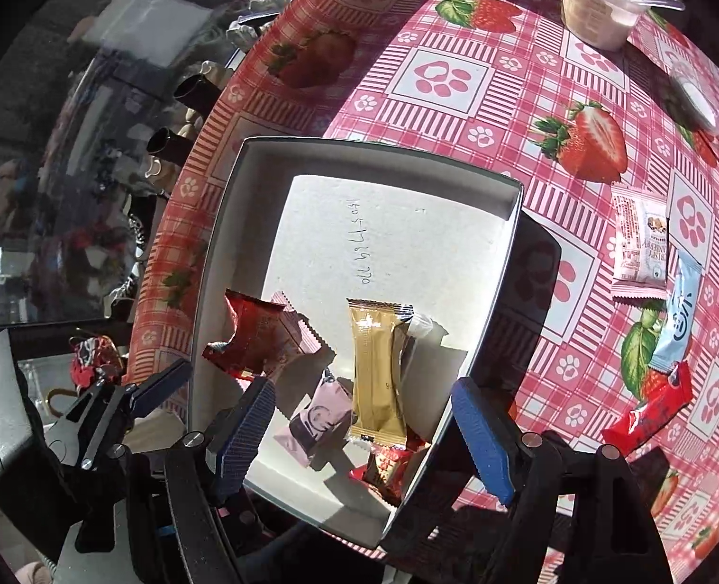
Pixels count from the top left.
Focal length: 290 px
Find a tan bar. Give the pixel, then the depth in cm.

[376, 372], 16.7 centimetres

